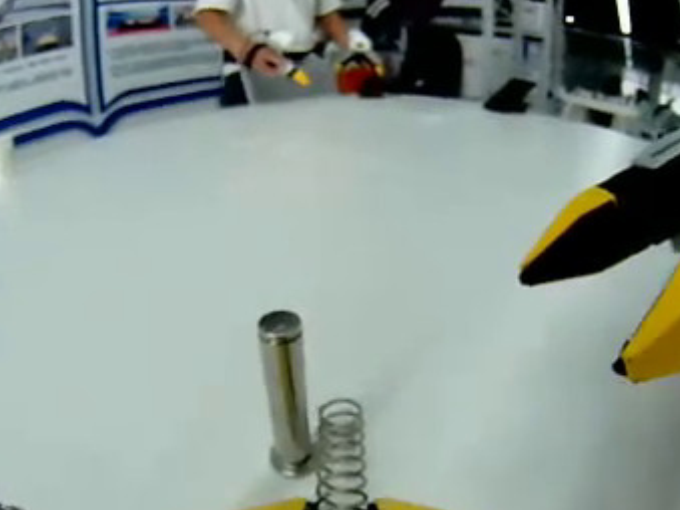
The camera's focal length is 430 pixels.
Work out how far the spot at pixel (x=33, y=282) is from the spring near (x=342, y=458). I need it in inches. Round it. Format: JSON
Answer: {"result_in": 10}
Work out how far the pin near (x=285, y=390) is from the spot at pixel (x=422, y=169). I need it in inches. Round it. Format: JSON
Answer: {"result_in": 16}
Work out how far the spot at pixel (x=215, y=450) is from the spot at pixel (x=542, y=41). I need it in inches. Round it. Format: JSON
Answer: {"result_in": 137}
